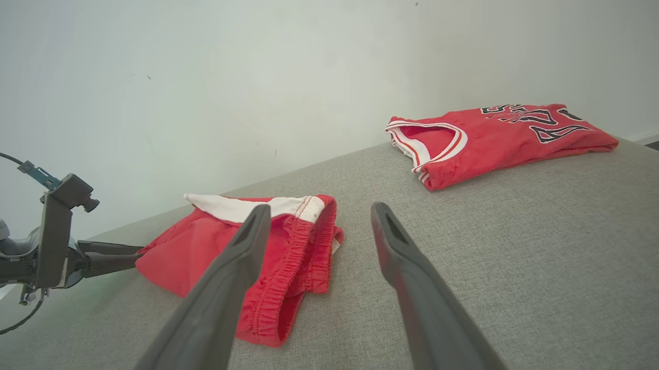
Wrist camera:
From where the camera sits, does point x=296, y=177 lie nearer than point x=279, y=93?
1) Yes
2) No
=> 1) Yes
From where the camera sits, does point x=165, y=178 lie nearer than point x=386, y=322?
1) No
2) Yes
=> 1) No
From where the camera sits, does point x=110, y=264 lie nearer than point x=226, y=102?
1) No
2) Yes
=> 2) Yes
